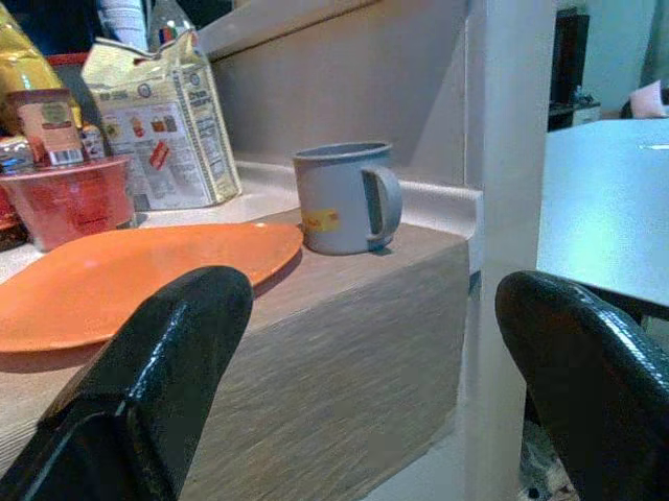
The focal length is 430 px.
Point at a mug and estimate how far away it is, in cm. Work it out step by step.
Position in the image: (349, 192)
Opposite edges: (301, 204), (400, 190)
Apparent size = √((400 − 301)² + (204 − 190)²) = 100 px
Physical size ≈ 7.8 cm
Depth = focal length × physical size ÷ apparent size = 430 × 7.8 ÷ 100 = 33.5 cm
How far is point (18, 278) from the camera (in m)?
0.324
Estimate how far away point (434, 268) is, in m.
0.320
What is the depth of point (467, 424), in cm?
43.4
